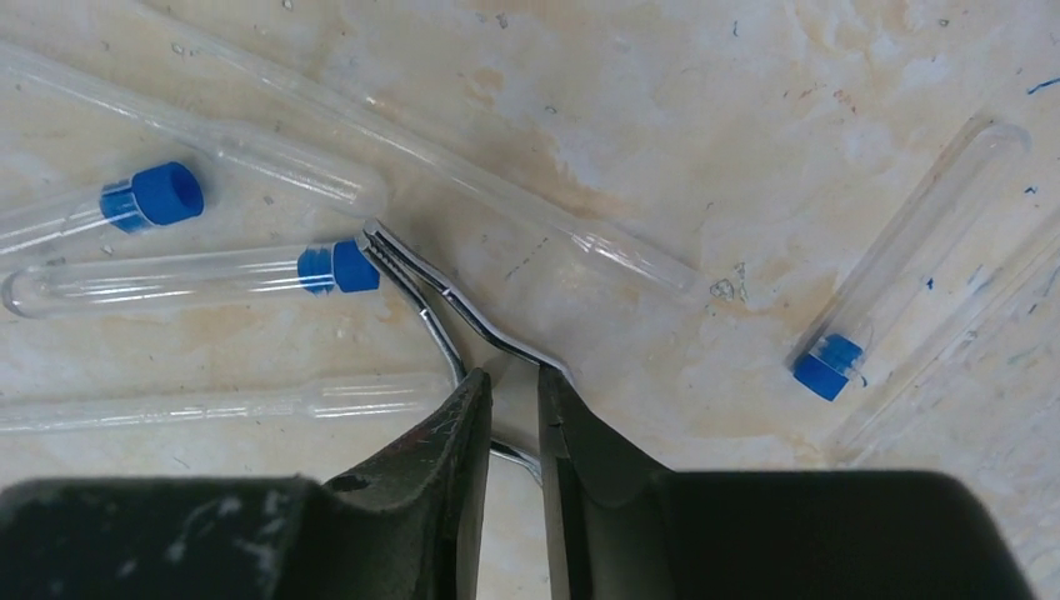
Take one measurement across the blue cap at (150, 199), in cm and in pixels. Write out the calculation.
Physical size ≈ 1.2 cm
Edge pixels: (142, 172), (159, 225)
Apparent size = √((159 − 142)² + (225 − 172)²) = 56 px
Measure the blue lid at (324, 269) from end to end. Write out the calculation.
Physical size ≈ 1.9 cm
Edge pixels: (298, 272), (370, 264)
Apparent size = √((370 − 298)² + (272 − 264)²) = 72 px
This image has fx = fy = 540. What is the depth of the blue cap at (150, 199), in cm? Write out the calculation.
Depth = focal length × physical size / apparent size = 540 × 1.2 / 56 = 11.6 cm
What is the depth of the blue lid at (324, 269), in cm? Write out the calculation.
Depth = focal length × physical size / apparent size = 540 × 1.9 / 72 = 14.2 cm
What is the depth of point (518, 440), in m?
0.159
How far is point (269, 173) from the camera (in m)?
0.127
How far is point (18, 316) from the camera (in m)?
0.132
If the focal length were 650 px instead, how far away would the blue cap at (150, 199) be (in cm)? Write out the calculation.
Depth = focal length × physical size / apparent size = 650 × 1.2 / 56 = 13.9 cm
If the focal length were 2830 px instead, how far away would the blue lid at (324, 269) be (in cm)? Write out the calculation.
Depth = focal length × physical size / apparent size = 2830 × 1.9 / 72 = 74.7 cm
